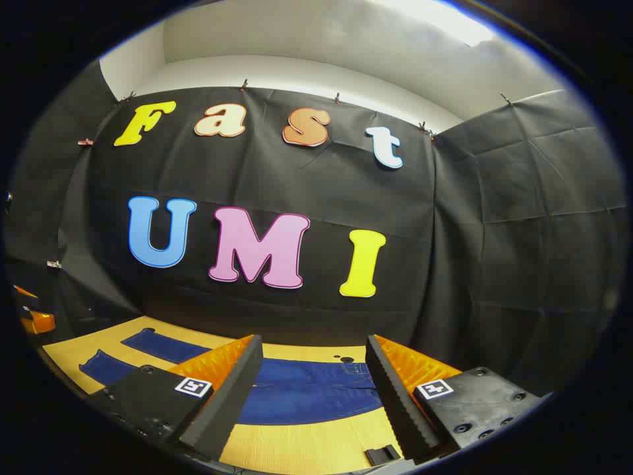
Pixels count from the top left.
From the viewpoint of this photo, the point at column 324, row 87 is 1.070 metres away.
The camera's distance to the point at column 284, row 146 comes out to 0.784 metres.
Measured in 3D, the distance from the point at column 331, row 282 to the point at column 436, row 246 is 0.548 metres.
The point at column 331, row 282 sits 0.791 metres from the camera.
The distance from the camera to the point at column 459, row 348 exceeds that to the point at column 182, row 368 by 0.574 metres.
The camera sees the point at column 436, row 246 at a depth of 0.898 metres.
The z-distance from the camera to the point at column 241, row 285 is 0.725 metres.
